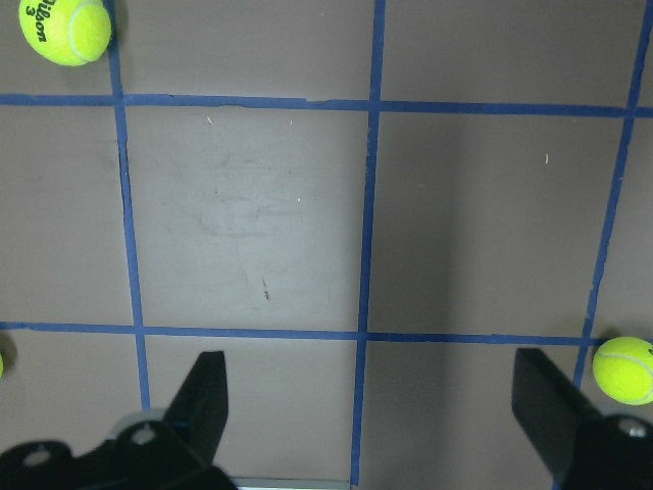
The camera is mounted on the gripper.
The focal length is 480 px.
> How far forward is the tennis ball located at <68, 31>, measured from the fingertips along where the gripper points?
0.242 meters
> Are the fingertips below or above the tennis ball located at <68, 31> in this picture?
below
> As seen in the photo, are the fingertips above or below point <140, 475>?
above
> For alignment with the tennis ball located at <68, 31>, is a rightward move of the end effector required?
no
